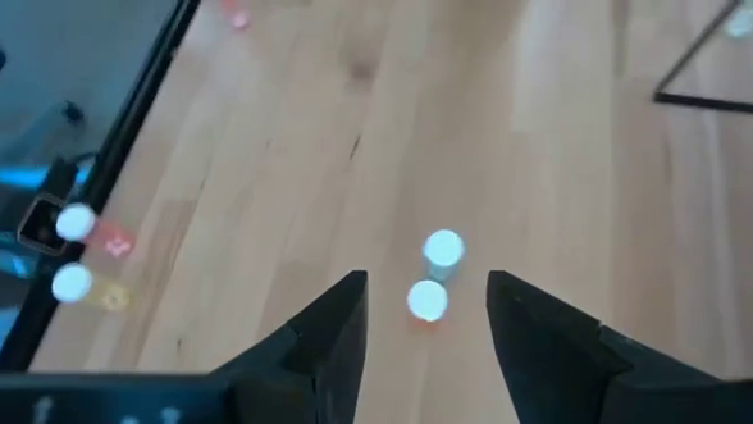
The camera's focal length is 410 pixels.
Question: How far is it from the fingertips to the round white cap located at [73, 276]? No need to be exact. Don't use digits.
Answer: Thirty-one centimetres

